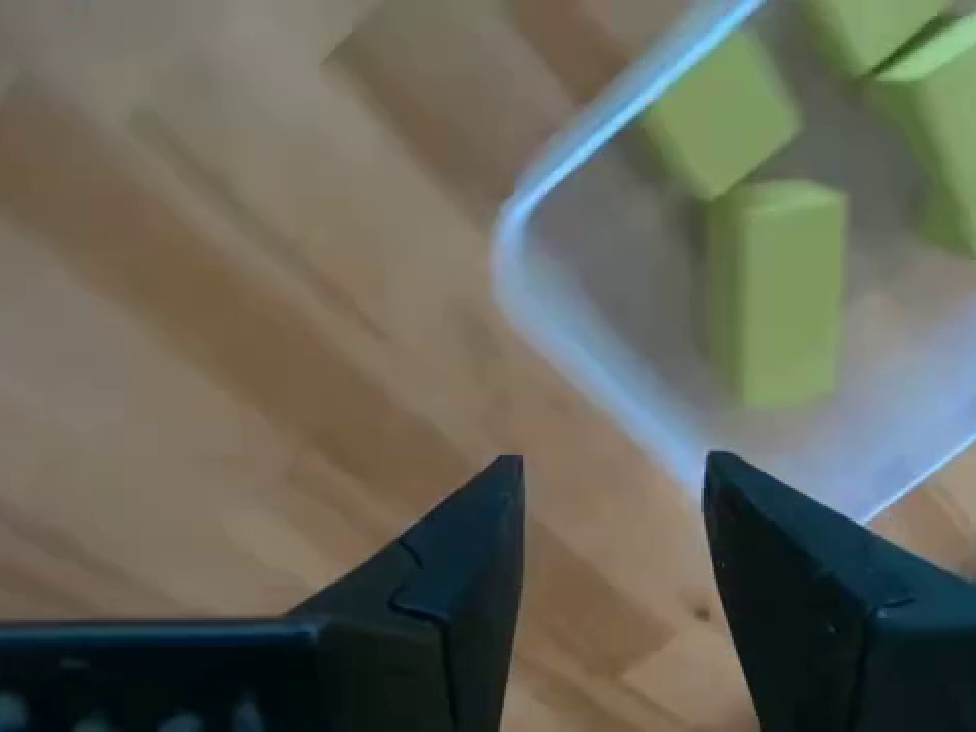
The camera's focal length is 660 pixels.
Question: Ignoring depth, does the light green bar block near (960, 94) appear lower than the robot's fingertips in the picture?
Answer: No.

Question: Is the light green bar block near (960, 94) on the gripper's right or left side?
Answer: That's right.

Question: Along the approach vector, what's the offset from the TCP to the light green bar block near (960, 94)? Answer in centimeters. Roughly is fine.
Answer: That'd be 9 centimeters.

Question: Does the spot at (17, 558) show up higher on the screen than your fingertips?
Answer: No.

